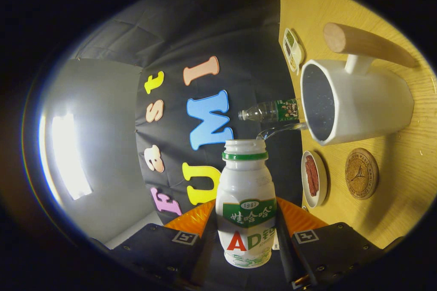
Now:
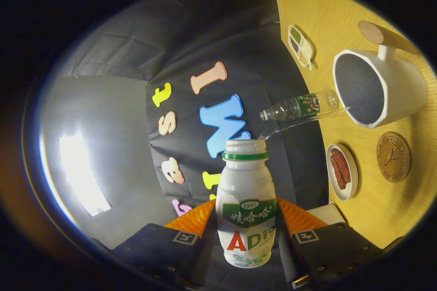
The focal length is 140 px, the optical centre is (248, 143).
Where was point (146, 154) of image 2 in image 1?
[131, 140]
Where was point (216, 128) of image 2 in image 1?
[201, 121]
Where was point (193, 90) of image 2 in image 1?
[184, 81]
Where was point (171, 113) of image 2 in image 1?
[159, 102]
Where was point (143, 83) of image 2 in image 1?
[138, 69]
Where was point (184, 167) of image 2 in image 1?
[166, 156]
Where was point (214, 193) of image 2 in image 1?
[191, 185]
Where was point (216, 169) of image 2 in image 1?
[197, 161]
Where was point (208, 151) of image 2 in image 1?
[190, 142]
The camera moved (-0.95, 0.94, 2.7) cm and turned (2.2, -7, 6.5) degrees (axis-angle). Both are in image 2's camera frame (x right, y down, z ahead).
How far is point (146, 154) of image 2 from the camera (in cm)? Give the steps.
Same point in image 1: (131, 140)
Lens distortion: too large to triangulate
Depth by eye ≈ 102.9 cm
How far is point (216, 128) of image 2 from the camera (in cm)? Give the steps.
Same point in image 1: (201, 121)
Lens distortion: small
With the camera's turn undone = (201, 121) rotated by (-2.2, 7, -6.5) degrees = (218, 131)
Disparity in y = 131 − 128 = 3 px, too small to triangulate
Depth by eye ≈ 85.5 cm
